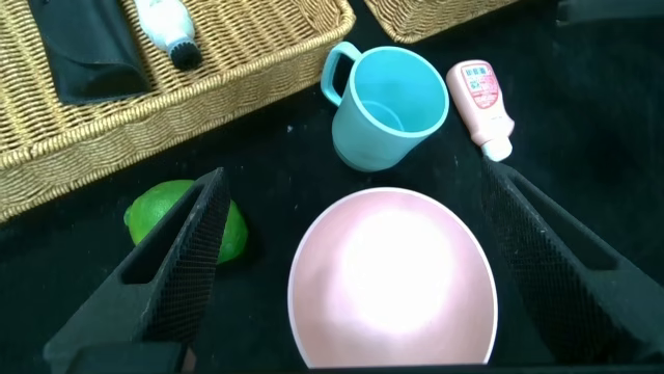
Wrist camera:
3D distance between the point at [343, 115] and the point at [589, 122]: 0.349m.
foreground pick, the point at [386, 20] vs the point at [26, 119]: The point at [26, 119].
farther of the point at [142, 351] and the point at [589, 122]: The point at [589, 122].
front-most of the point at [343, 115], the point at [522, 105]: The point at [343, 115].
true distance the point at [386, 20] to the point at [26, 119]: 0.364m.
